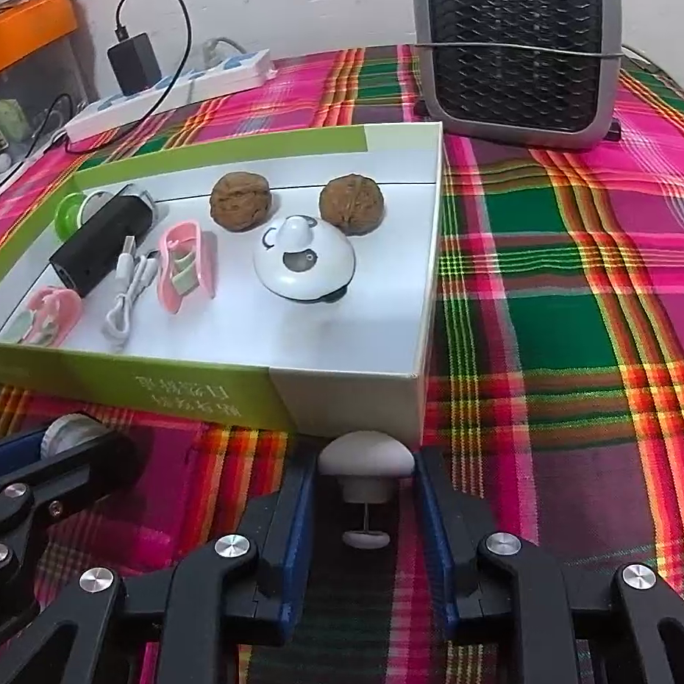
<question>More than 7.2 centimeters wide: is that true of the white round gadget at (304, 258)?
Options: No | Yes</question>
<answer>No</answer>
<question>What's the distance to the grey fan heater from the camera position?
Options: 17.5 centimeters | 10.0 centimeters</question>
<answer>17.5 centimeters</answer>
